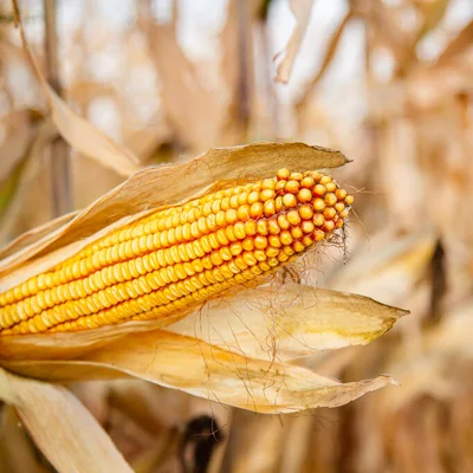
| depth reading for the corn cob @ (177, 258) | 400 millimetres |
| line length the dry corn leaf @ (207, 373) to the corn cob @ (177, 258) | 69 millimetres |
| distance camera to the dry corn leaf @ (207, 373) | 441 millimetres |
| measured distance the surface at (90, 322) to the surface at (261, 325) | 80 millimetres |
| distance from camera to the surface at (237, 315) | 441 millimetres |
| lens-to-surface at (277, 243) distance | 378 millimetres |
